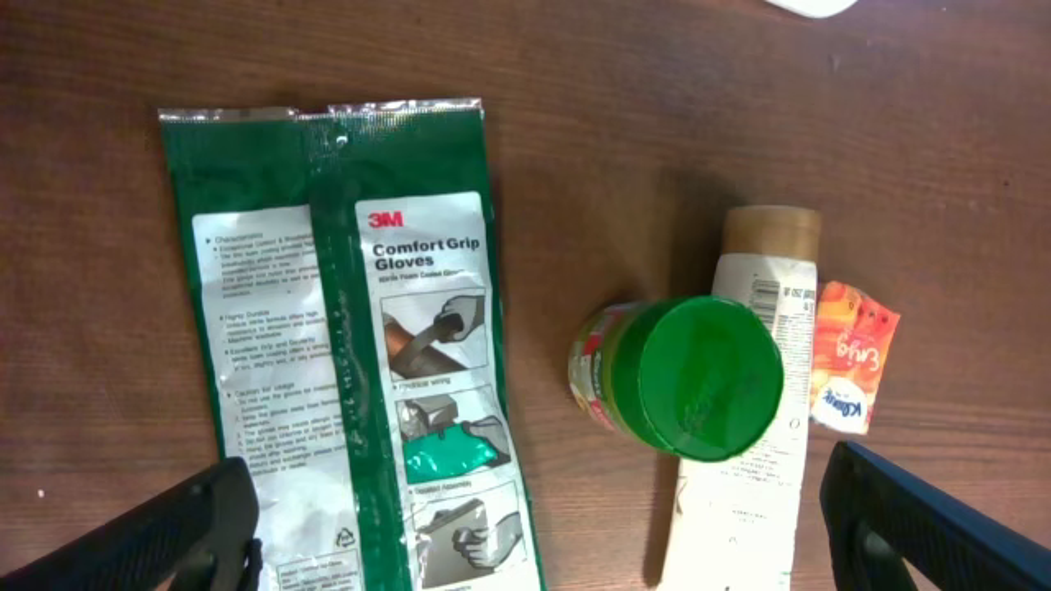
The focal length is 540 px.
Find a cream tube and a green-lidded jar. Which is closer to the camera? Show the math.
Cream tube: pixel (731, 542), depth ≈ 27.5 cm
Green-lidded jar: pixel (677, 371), depth ≈ 20.5 cm
Depths: 20.5 < 27.5
Closer: green-lidded jar
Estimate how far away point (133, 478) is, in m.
0.230
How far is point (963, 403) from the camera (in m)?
0.348
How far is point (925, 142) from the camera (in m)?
0.357
